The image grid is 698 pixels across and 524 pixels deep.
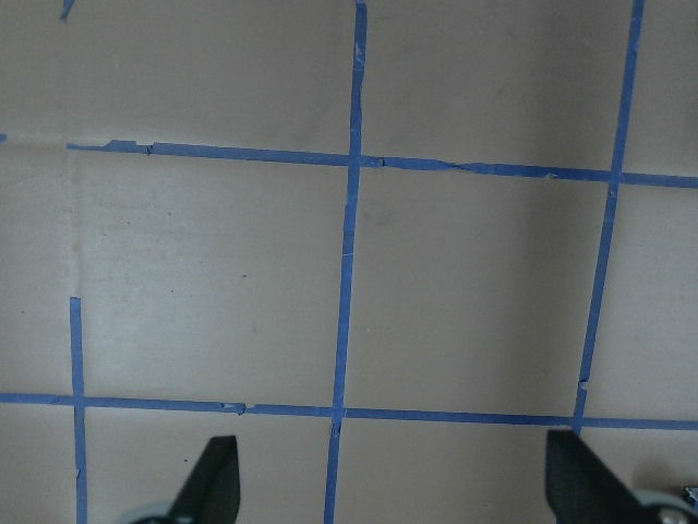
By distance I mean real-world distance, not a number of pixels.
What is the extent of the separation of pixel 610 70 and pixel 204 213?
38.0cm

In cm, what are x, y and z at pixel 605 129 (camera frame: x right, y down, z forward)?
(22.4, -11.6, 45.1)

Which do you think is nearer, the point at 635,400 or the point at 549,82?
the point at 549,82

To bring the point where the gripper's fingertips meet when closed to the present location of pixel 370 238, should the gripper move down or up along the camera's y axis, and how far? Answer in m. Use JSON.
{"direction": "up", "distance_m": 0.078}

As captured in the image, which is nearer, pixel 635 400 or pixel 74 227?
pixel 74 227

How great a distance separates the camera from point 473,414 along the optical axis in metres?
0.49

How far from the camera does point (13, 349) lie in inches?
18.37

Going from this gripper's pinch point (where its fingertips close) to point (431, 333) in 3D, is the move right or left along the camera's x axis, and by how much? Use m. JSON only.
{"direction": "right", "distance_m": 0.061}

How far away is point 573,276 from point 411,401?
19.4 centimetres

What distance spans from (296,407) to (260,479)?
0.09m

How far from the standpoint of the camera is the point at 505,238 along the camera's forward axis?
0.47 metres

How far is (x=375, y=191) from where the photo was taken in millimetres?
453

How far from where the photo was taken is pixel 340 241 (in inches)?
18.11

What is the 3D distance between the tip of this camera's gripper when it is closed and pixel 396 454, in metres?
0.37

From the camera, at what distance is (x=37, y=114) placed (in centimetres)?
43.1

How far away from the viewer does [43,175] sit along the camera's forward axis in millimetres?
440

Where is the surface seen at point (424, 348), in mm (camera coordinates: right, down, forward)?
(66, 86, 482)

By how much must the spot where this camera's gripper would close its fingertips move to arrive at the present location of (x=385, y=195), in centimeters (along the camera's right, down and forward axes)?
(1.6, -11.6, 29.5)

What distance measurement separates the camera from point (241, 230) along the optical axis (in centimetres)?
45.5

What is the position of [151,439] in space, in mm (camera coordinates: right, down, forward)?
(-198, 175, 488)

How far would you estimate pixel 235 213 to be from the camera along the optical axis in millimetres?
452

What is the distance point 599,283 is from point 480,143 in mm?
176

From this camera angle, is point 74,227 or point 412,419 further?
point 412,419

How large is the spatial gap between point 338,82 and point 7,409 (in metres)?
0.44

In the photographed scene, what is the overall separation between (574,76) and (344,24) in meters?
0.21
